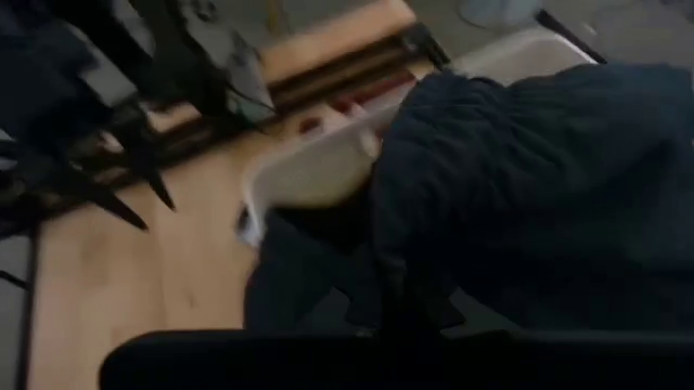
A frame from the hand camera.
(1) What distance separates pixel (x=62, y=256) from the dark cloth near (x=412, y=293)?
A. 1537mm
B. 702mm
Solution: B.
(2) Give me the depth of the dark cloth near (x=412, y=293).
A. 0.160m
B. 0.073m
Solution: B.
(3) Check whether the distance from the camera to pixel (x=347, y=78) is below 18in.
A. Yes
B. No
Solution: B.
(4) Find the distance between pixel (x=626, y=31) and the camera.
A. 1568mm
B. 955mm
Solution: A.
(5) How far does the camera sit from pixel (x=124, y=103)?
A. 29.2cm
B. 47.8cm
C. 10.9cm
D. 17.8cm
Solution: A.
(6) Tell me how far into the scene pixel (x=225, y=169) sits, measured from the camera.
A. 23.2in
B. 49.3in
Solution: A.
